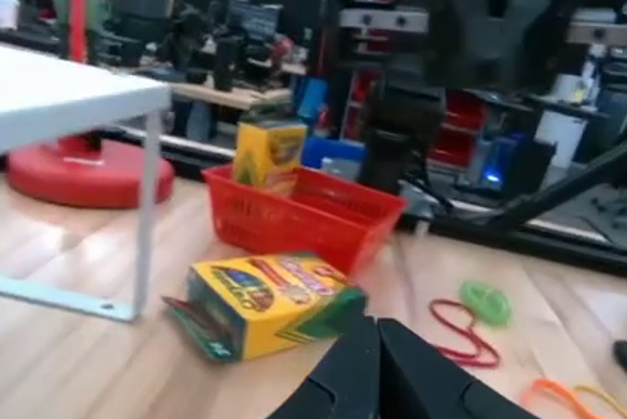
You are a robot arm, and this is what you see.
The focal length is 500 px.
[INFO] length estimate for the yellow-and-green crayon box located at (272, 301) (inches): 4.8
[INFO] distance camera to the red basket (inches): 14.7
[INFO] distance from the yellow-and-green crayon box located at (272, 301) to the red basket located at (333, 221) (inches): 3.9
